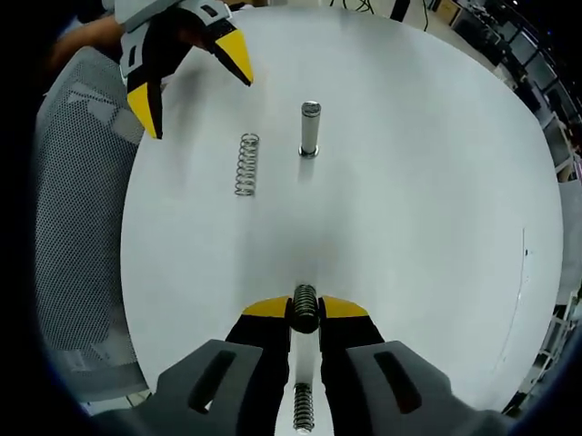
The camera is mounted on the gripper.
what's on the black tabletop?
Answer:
the tabletop is white, not black; there's a spring and a metal pin on it
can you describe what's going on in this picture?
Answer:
a gripper at the bottom is holding a dark coil over a tabletop, with a loose coil spring and a shiny metal pin further up. a second gripper reaches in from the top left, and there's a mesh-covered chair on the left. the right edge shows a cluttered room in the background.
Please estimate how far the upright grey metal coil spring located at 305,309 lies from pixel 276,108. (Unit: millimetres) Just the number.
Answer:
171
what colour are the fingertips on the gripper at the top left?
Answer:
yellow and black
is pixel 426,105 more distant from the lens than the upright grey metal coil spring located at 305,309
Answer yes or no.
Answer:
Yes
